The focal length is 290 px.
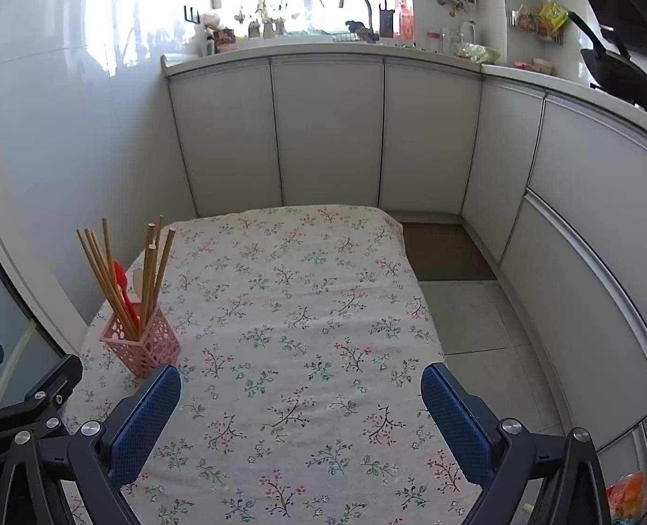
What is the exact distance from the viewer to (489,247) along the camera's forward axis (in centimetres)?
101.0

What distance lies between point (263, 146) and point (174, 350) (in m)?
0.881

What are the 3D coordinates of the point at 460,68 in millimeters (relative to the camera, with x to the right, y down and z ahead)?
(536, -749, 824)

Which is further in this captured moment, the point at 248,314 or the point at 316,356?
the point at 248,314

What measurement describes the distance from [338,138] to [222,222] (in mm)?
592

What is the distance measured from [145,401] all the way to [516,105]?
109.6 centimetres

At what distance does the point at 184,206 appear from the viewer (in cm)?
109.6

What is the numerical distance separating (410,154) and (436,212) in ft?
1.012

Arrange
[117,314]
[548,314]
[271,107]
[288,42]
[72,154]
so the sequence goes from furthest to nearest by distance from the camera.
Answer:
[288,42], [271,107], [548,314], [72,154], [117,314]

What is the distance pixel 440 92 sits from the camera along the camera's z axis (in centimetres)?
90.2

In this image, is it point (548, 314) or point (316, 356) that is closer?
point (316, 356)

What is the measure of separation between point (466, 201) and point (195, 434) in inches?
51.00

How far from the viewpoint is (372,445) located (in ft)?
0.976

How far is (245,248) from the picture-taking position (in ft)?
2.010

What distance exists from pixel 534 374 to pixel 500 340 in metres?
0.171

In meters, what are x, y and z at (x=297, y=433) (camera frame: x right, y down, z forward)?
(-0.029, 0.211, 0.310)

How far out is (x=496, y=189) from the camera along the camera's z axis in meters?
0.920

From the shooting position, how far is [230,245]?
623 mm

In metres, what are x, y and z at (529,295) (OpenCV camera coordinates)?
(0.663, 0.089, 0.748)

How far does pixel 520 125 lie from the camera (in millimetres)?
701

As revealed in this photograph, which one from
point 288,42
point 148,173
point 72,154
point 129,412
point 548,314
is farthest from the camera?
point 288,42

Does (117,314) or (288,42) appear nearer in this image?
(117,314)

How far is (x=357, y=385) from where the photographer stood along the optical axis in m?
0.366
